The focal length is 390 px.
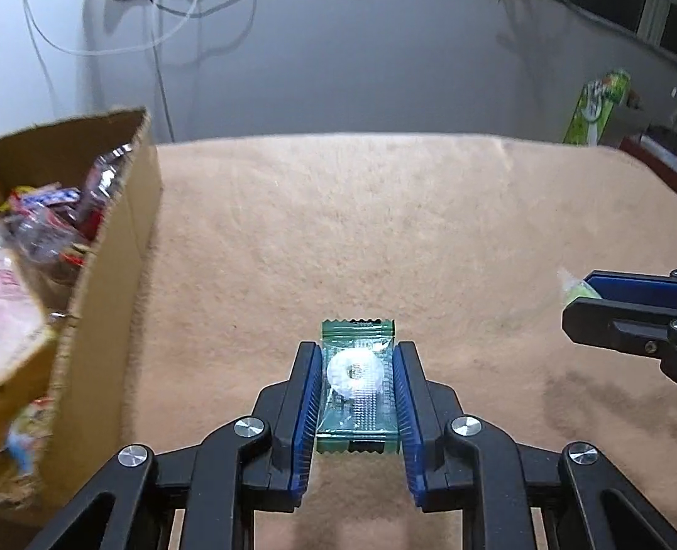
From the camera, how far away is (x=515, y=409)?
16.6 centimetres

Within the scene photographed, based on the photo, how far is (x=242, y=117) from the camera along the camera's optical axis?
0.698 meters

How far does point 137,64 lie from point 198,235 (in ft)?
1.876

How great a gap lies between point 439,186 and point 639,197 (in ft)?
0.884

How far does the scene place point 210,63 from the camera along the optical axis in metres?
0.609

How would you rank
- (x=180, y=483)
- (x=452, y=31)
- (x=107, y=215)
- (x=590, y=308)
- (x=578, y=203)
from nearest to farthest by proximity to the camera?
(x=180, y=483) < (x=590, y=308) < (x=107, y=215) < (x=578, y=203) < (x=452, y=31)

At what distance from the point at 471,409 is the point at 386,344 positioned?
78 millimetres

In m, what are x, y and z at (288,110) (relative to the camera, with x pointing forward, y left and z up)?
(0.709, 0.100, 0.321)

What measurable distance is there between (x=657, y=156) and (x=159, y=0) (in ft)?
3.687

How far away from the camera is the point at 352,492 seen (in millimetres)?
137

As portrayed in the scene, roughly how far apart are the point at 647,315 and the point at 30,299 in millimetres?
244

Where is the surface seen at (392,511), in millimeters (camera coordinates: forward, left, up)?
(131, -20, -94)

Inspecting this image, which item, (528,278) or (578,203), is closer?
(528,278)

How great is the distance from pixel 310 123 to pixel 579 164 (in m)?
0.527

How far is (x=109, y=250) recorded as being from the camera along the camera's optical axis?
145 mm

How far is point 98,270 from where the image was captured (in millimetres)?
131

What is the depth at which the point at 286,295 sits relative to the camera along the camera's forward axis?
208mm

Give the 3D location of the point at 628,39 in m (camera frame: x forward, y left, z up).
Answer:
(0.655, -0.760, 0.611)

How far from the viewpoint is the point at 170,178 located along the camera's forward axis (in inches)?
11.01

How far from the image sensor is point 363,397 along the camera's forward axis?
106 millimetres

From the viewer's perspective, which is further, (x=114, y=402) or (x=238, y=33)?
(x=238, y=33)

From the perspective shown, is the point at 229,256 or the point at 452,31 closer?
the point at 229,256

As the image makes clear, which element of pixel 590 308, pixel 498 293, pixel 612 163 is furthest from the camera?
pixel 612 163
